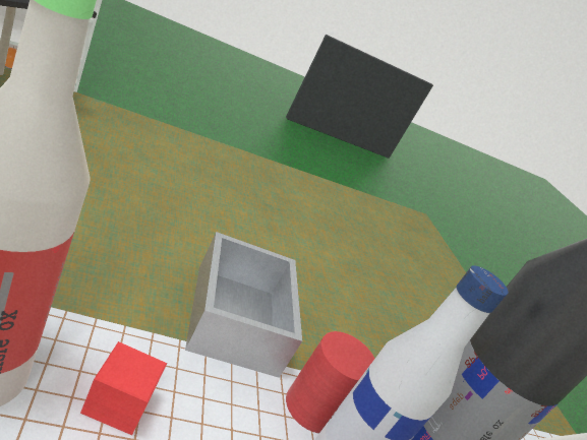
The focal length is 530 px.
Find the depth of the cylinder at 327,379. 0.470 m
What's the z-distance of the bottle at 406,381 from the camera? 0.385 m
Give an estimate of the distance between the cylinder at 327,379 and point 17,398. 0.247 m
